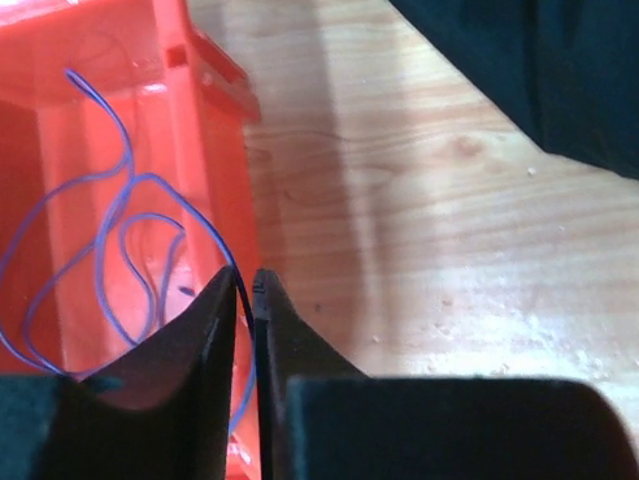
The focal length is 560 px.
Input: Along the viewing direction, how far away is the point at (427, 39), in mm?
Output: 221mm
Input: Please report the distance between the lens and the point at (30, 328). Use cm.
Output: 23.0cm
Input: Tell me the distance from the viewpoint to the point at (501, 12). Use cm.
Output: 20.4cm
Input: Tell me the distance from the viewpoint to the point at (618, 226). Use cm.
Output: 21.4cm
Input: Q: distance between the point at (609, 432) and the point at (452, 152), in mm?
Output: 198mm
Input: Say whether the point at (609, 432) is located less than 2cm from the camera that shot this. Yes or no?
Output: no
